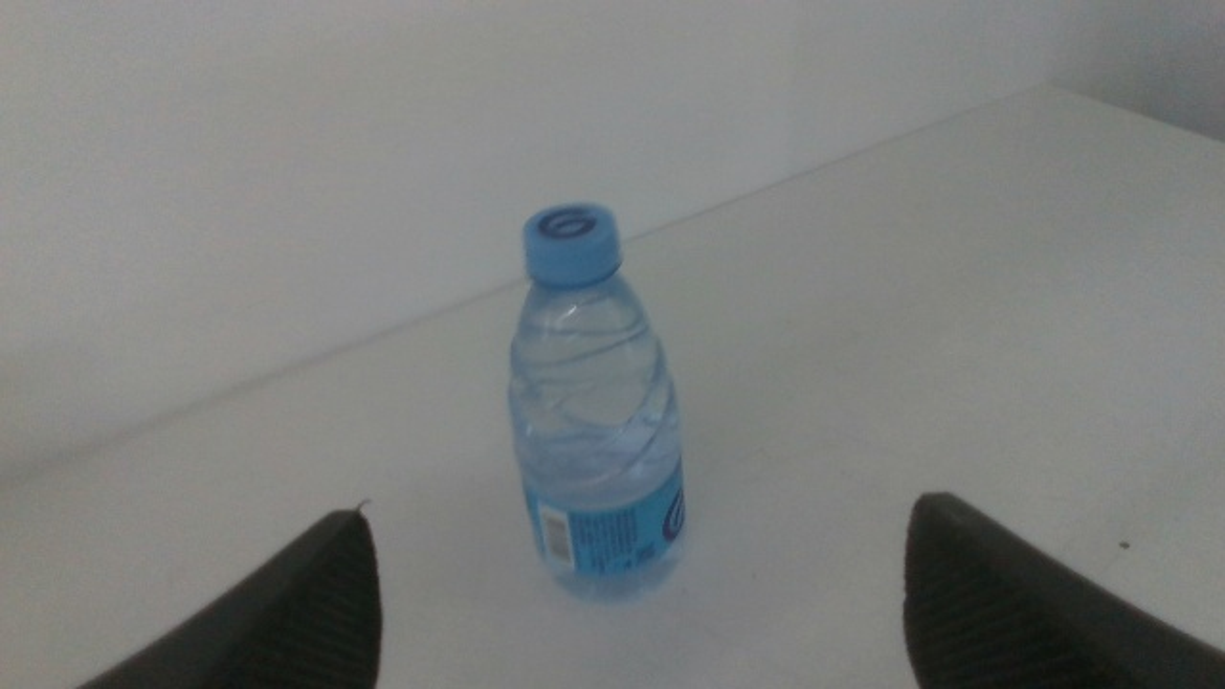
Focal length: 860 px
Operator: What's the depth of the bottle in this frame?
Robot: Along the camera's viewing axis, the bottle is 11.8 inches out.
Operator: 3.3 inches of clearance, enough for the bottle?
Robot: yes
